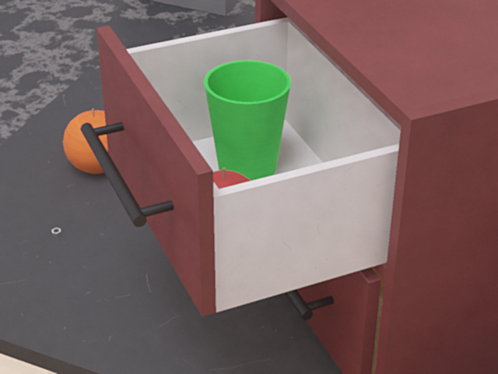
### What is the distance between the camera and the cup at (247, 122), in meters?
0.902 m

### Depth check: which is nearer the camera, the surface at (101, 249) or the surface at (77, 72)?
the surface at (101, 249)

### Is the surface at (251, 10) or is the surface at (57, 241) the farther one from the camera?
the surface at (251, 10)

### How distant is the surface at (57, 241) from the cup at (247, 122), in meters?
0.349 m

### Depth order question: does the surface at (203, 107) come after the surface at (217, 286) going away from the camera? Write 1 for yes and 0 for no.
1

